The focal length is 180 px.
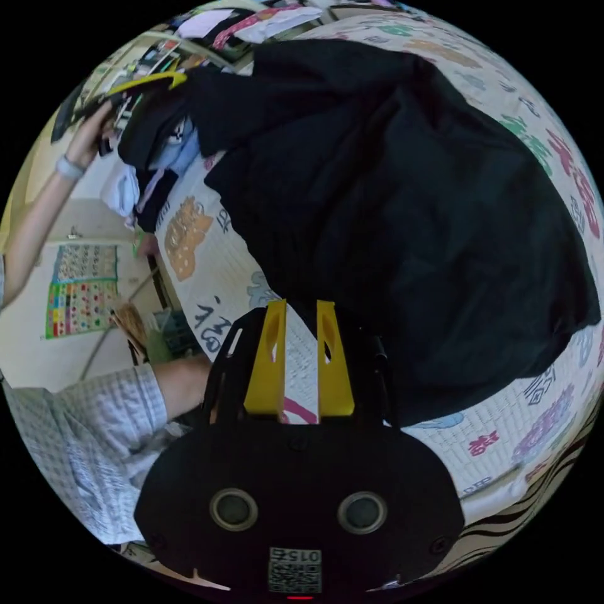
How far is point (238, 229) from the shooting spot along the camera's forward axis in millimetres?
178

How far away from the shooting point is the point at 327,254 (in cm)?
13.2

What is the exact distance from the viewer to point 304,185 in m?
0.135

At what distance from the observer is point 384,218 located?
0.108 metres

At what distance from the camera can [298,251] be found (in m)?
0.146

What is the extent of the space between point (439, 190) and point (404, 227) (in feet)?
0.135

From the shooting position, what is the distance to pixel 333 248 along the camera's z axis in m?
0.129

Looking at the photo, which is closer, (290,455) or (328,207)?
(290,455)

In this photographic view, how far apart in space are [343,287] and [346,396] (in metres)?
0.087

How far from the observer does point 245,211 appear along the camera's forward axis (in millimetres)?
172

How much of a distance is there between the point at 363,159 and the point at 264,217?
10.6cm

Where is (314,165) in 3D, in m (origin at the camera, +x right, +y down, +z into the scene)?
(0.009, -0.126, 0.128)

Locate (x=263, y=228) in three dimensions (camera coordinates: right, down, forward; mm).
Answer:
(-40, -79, 162)

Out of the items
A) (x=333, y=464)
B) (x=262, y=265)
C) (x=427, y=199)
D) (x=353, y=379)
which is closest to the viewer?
(x=333, y=464)

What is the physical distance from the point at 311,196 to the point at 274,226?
4.5 centimetres

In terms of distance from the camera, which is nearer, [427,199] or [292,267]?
[427,199]

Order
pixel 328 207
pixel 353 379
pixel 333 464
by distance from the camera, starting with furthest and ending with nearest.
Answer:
pixel 328 207 > pixel 353 379 > pixel 333 464

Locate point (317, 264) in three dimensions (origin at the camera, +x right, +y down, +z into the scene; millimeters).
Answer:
(11, -34, 137)

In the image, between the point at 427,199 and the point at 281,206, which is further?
the point at 281,206

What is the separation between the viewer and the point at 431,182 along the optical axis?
8.7 centimetres

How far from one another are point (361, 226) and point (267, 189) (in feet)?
0.346

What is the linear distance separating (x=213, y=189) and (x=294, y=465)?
0.291 metres

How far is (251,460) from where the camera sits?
1.51 inches
